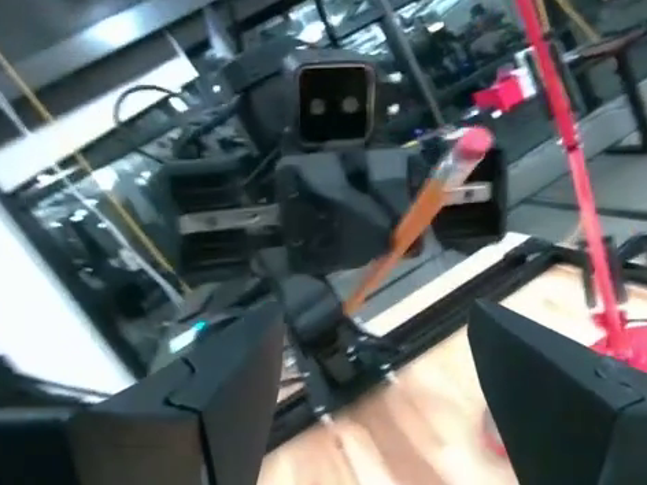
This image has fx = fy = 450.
Question: In terms of distance from the camera, does pixel [32, 345] exceed pixel [422, 103]? (Y/N)
Answer: N

Question: Which would the camera see as farther away: pixel [613, 251] or pixel [6, 67]?
Answer: pixel [6, 67]

Question: Could you estimate how far pixel [178, 69] is from the camera? In m, please. Roughly is fine.
Answer: 3.3 m

Question: 0.036 m — is pixel [180, 458] closer than that to the camera? (Y/N)
Answer: N

